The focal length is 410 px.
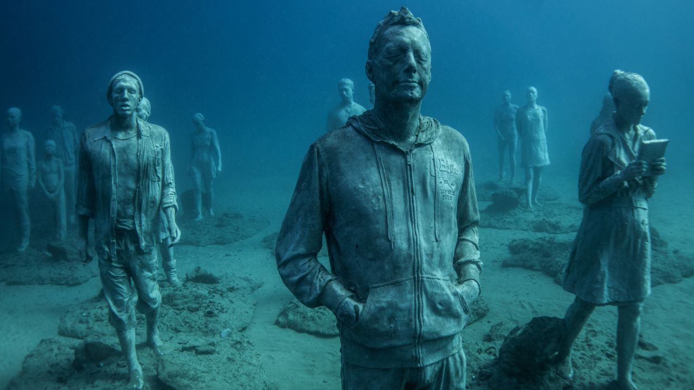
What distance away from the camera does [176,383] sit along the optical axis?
4.04 meters

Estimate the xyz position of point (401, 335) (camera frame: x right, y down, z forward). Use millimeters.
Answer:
(238, 617, 1793)

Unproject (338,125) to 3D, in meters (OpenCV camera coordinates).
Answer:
(-0.18, -1.53, 8.96)

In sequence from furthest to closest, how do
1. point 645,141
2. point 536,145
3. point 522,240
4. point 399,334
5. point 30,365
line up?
1. point 536,145
2. point 522,240
3. point 30,365
4. point 645,141
5. point 399,334

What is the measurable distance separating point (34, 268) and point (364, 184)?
985 cm

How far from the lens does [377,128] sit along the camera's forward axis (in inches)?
78.2

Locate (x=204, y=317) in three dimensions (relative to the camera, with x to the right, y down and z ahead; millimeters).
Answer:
(-2053, 1765, 5890)

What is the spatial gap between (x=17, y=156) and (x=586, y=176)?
12.3 meters

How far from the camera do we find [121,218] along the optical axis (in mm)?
3992

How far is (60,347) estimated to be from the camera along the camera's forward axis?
510 cm

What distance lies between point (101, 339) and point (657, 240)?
9.86 metres

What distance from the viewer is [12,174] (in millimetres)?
10226

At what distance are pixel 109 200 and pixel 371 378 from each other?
3232 mm

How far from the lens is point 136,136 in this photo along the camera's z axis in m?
4.05

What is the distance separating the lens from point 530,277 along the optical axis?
288 inches

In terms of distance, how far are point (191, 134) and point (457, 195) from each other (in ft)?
42.9

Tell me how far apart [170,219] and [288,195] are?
16475 mm

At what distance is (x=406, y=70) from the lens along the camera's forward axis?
1.86 m

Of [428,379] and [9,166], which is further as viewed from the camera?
[9,166]

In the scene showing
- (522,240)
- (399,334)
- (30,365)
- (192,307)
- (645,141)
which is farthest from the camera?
(522,240)

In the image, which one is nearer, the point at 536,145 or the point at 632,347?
the point at 632,347

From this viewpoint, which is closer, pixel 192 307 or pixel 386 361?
pixel 386 361

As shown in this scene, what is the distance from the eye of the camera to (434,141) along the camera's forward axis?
2.03 m
